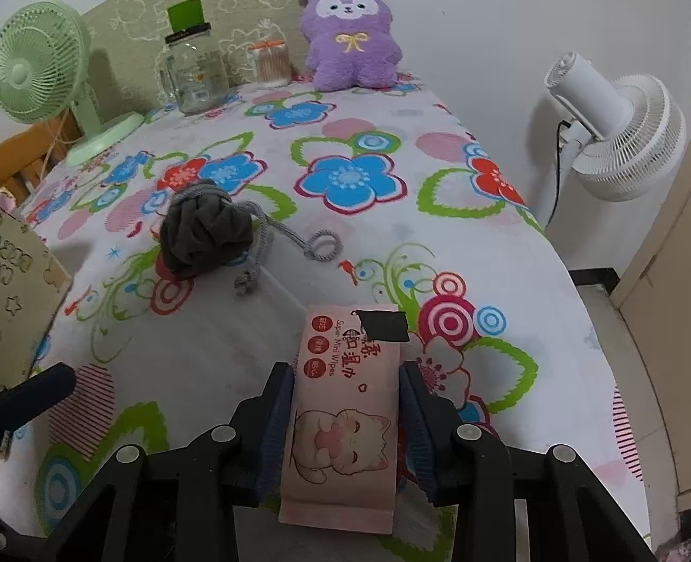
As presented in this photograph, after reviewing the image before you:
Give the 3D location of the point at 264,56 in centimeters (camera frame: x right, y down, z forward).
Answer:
(-12.5, -35.1, 40.9)

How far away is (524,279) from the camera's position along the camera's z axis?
161 millimetres

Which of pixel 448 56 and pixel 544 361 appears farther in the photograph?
pixel 448 56

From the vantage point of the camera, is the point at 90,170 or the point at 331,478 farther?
the point at 90,170

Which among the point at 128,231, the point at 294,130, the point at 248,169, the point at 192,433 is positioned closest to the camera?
the point at 192,433

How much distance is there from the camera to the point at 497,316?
0.483ft

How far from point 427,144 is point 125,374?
29.0 centimetres

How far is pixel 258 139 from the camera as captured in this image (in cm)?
30.4

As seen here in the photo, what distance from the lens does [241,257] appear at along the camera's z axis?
0.615ft

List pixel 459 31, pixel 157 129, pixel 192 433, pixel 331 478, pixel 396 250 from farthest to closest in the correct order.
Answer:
1. pixel 459 31
2. pixel 157 129
3. pixel 396 250
4. pixel 192 433
5. pixel 331 478

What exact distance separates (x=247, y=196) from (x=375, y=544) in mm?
230

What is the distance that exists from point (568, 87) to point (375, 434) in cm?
57.6

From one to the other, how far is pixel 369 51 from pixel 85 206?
41.2 cm

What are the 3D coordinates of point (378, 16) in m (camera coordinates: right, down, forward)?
(0.048, -0.391, 0.360)

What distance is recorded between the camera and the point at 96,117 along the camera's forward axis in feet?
1.342

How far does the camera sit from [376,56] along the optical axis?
14.68 inches

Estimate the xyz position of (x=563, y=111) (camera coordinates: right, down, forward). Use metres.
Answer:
(0.493, -0.388, 0.538)

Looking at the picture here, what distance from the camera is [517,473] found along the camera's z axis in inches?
2.50

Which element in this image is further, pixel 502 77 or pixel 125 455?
pixel 502 77

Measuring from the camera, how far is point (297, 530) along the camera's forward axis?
9.2 centimetres

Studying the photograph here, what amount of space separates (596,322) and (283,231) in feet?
4.064

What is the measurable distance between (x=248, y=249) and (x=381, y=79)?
34.7 centimetres

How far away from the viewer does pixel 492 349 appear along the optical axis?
13.6 centimetres
